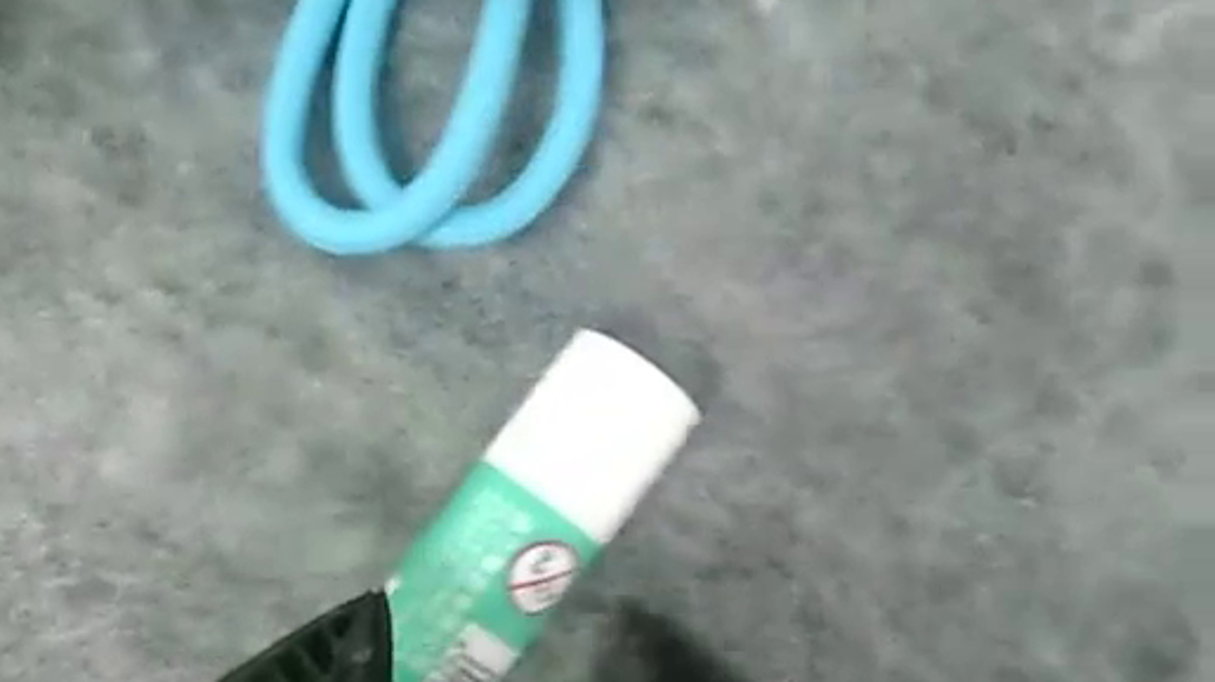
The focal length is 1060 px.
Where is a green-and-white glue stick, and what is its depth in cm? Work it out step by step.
Pixel: (598, 428)
Edge pixels: (399, 569), (518, 659)
Size in pixels = √((518 - 399)² + (659 - 569)²) = 149 px
Actual size ≈ 1.9 cm
Distance from the camera = focal length · actual size / size in pixels = 1060 · 1.9 / 149 = 13.5 cm
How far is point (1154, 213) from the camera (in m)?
0.156
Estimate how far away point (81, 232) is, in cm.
14.4
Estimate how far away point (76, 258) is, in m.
0.144
